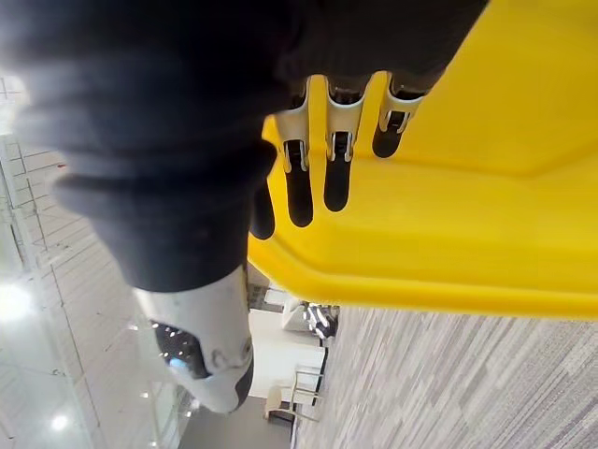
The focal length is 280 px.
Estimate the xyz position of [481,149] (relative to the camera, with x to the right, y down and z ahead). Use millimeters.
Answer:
(139, -62, 206)

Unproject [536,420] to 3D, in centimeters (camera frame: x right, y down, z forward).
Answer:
(57.3, 43.4, 64.4)

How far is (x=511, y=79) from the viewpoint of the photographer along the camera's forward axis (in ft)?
0.520

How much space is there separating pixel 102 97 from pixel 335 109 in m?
0.085

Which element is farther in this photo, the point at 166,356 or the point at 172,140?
the point at 166,356

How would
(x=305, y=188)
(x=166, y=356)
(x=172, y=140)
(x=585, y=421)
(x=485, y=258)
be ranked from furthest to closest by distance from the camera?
(x=585, y=421) > (x=485, y=258) > (x=305, y=188) > (x=166, y=356) > (x=172, y=140)

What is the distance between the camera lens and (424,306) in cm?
16.7

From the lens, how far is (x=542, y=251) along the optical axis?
0.191 metres

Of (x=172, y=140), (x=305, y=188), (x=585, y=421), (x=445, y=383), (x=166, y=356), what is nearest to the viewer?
(x=172, y=140)

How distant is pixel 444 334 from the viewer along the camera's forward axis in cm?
99.2

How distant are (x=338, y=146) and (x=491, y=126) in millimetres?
136

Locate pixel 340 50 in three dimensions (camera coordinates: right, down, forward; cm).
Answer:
(1.0, -3.8, 5.9)

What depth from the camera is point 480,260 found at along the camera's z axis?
184 millimetres

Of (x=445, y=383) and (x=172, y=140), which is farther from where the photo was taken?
(x=445, y=383)

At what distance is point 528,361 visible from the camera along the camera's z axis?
0.690 meters

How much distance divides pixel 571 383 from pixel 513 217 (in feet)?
2.163

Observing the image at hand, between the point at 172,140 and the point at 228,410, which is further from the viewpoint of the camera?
the point at 228,410

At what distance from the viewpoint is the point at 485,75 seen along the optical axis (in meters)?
0.158

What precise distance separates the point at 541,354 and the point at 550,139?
714 mm

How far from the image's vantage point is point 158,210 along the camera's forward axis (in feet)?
0.153

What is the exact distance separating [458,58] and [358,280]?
0.133m

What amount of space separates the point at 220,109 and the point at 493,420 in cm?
105.4

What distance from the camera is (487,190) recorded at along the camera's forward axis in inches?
8.39
